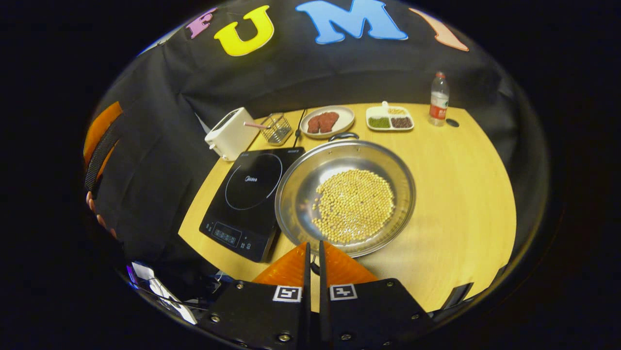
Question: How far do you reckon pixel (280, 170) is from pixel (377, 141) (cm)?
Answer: 30.6 centimetres

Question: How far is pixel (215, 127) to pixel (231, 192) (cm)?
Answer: 37.6 centimetres

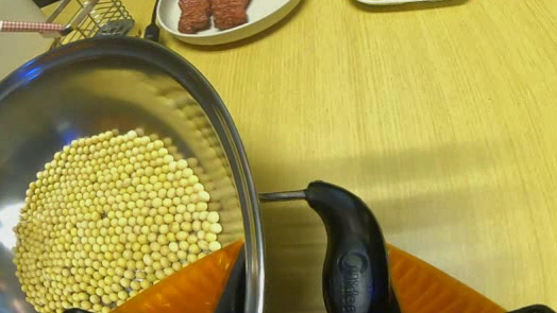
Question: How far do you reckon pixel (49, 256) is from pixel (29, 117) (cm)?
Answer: 11.6 centimetres

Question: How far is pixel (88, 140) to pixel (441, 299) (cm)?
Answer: 24.0 centimetres

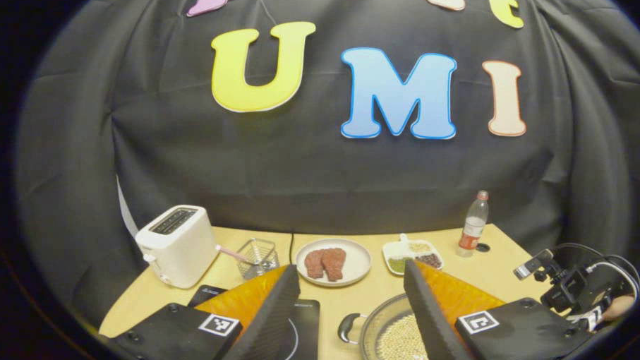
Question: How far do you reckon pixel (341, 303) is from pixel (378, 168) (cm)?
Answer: 46.8 centimetres

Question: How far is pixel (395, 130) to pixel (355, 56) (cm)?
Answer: 29.2 centimetres

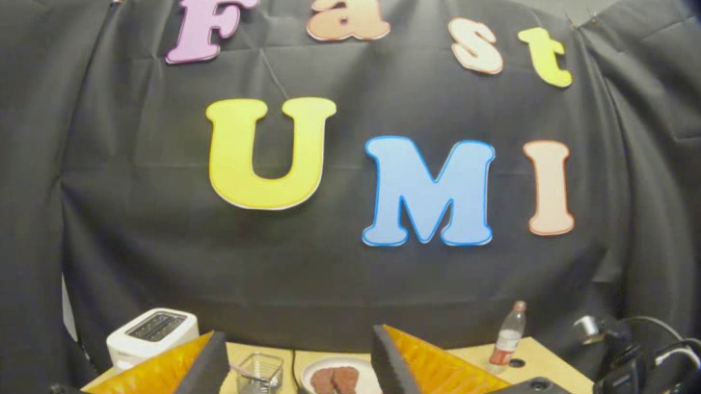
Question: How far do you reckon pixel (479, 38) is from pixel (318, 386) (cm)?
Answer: 138.7 centimetres

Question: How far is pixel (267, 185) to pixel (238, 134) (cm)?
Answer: 19.0 centimetres

